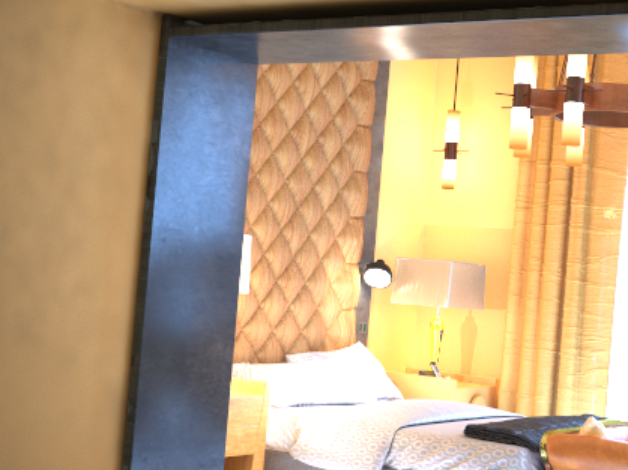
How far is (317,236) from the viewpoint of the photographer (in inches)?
318

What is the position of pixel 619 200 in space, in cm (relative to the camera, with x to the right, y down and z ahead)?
(192, -22, 837)

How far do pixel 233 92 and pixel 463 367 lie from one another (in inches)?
162

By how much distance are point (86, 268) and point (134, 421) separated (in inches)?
25.2

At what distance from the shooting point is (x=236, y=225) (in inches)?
218

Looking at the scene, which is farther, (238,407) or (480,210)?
(480,210)

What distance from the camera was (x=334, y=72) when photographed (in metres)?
8.18

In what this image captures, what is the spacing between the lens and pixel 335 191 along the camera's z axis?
821cm

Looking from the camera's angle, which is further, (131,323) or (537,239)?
(537,239)

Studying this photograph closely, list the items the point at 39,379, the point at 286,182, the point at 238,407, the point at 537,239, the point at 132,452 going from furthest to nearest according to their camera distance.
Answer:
the point at 537,239 > the point at 286,182 > the point at 238,407 > the point at 132,452 > the point at 39,379

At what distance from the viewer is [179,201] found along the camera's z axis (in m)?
5.23

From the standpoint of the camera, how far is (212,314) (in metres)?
5.44

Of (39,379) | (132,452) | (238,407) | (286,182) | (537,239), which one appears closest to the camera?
(39,379)

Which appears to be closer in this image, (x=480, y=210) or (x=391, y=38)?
(x=391, y=38)

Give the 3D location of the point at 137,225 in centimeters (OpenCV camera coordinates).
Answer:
(-68, -3, 510)

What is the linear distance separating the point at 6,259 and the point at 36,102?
555 mm

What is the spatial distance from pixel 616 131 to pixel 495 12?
4.27 m

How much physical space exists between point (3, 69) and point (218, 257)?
132 cm

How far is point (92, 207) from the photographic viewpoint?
489cm

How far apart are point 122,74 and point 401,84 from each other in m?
4.22

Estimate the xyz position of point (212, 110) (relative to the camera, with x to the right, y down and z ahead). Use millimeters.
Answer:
(-409, -502, 5375)

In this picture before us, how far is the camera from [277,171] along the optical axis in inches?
303

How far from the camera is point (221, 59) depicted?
17.7 feet
